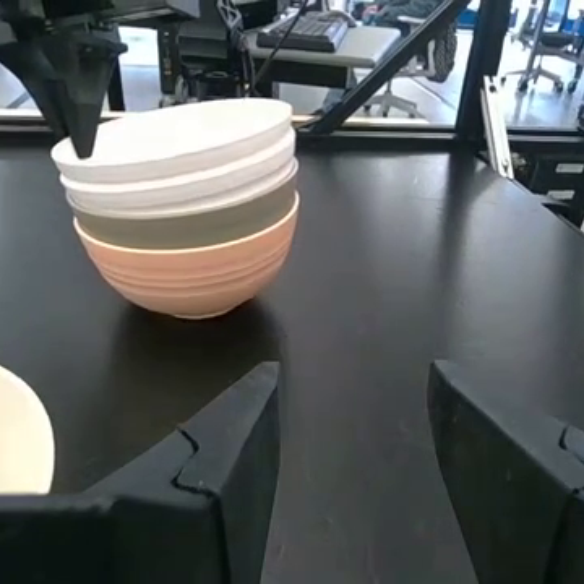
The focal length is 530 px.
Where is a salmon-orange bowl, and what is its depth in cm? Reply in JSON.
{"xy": [192, 283], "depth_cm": 32.0}
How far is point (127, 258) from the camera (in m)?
0.304
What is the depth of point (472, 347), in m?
0.375
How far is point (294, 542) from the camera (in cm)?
24.4
